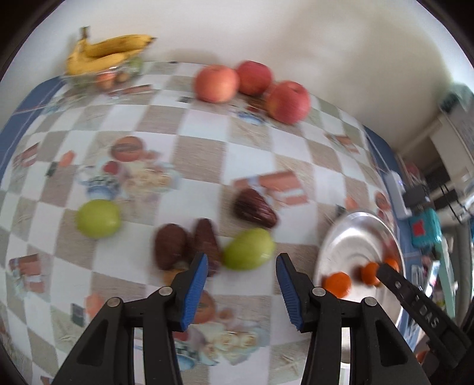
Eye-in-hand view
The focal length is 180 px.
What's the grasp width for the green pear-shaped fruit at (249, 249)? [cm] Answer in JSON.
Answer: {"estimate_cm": 3.8}
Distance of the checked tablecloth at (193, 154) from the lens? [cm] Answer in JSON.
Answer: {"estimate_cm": 21.7}
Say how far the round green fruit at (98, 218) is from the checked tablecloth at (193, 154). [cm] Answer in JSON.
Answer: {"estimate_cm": 13.6}
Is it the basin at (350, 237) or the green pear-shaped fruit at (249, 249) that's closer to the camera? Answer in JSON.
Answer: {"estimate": "green pear-shaped fruit"}
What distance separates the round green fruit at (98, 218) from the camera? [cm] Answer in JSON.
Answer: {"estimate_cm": 13.3}
